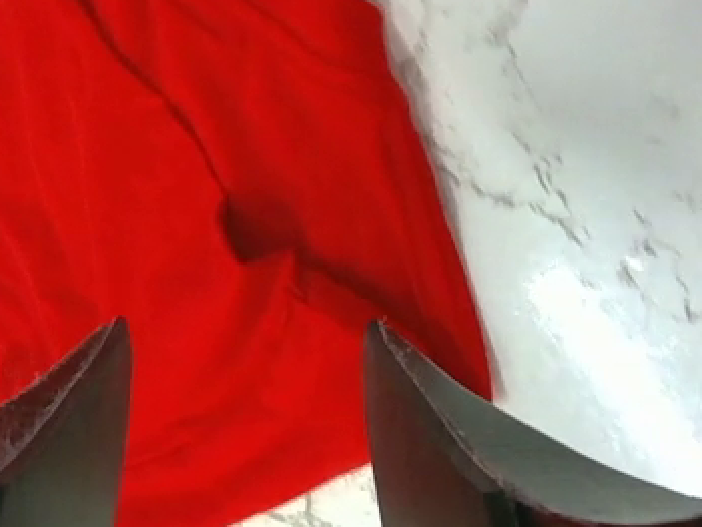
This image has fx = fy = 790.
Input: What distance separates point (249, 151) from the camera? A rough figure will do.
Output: 25cm or so.
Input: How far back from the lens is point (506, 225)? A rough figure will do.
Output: I'd say 21cm.
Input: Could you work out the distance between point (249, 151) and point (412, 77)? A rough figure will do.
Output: I get 6cm.
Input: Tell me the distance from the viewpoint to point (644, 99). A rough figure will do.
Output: The depth is 19cm.
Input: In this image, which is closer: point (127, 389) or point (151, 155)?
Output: Point (127, 389) is nearer.
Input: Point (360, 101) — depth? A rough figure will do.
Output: Point (360, 101) sits about 22cm away.
